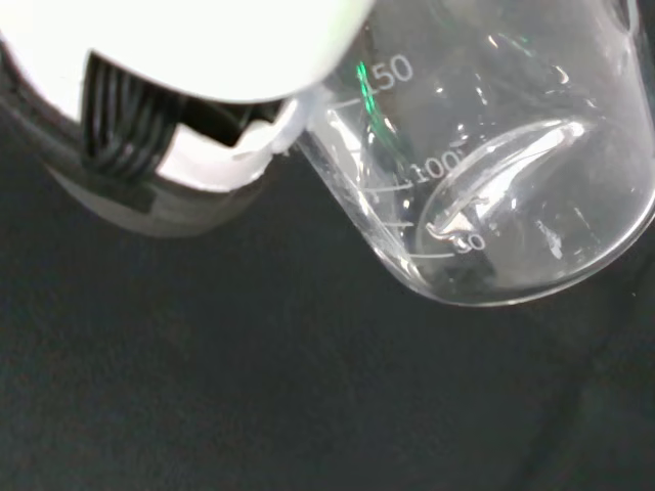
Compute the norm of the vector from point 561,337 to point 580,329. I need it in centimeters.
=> 1.0 centimeters.
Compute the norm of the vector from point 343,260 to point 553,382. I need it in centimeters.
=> 10.2 centimeters.
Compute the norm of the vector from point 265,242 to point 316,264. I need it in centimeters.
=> 2.2 centimeters.
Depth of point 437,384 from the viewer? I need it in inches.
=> 9.9 inches.
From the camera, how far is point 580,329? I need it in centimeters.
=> 26.9 centimeters.
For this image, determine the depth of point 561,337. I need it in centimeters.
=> 26.6 centimeters.
